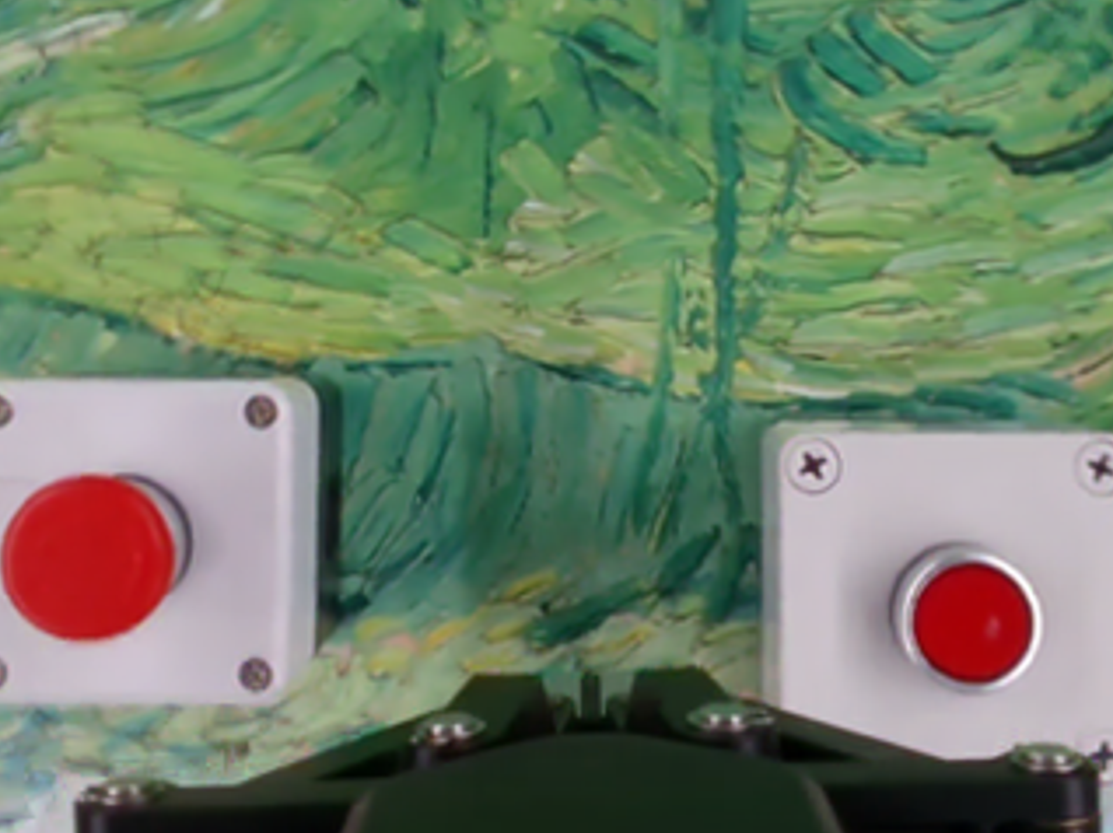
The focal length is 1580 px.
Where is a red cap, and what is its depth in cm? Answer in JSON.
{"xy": [89, 547], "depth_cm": 32.3}
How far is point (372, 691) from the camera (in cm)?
41.5
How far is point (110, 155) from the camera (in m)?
0.420
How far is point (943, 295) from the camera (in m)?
0.414
